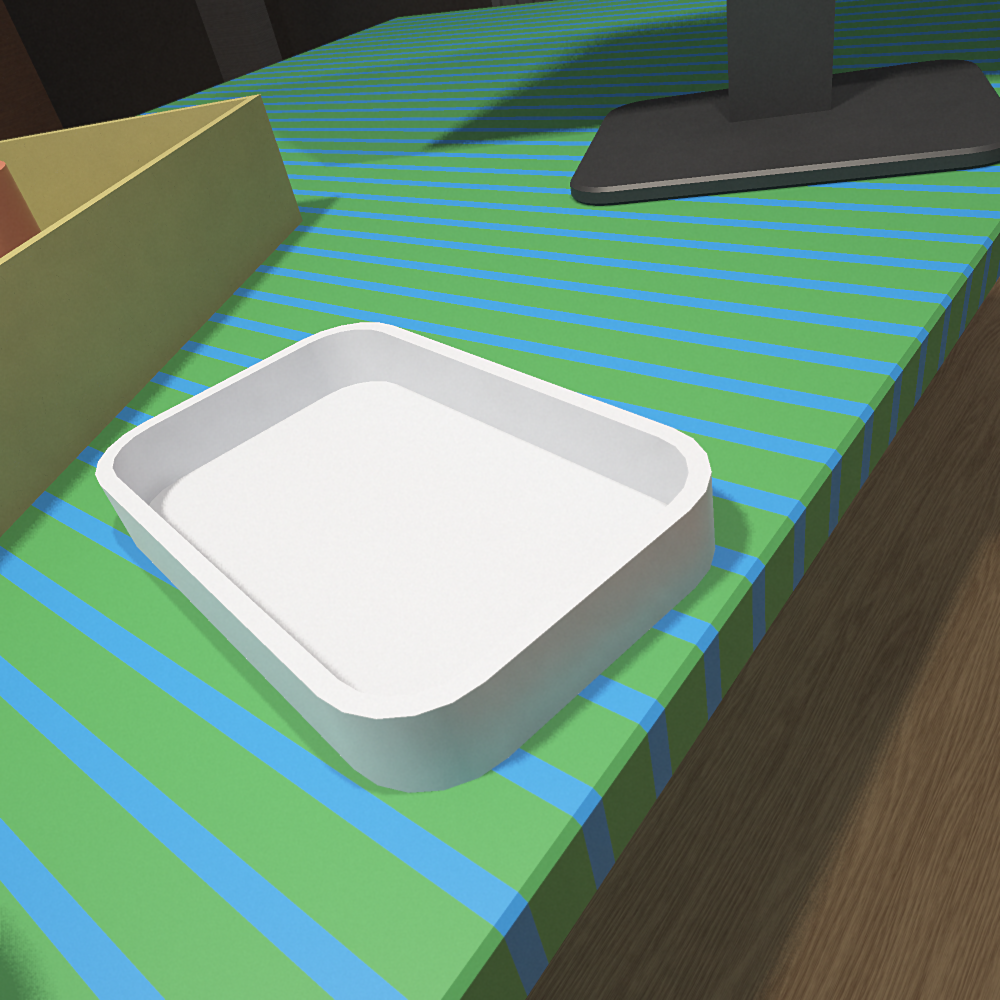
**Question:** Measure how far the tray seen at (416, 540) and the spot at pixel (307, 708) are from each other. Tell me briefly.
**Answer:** Somewhere around 6.8 cm.

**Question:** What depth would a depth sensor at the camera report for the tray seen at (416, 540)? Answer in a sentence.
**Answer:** I'd estimate 25.1 cm.

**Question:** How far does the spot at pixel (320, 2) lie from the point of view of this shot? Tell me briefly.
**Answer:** Around 332.9 cm.

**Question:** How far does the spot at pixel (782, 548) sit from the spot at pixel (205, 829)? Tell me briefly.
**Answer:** About 16.0 cm.

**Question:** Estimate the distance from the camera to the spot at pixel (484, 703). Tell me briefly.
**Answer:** Estimated at 17.5 cm.

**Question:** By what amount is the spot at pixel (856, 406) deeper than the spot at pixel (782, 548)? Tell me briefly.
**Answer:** by 3.7 cm

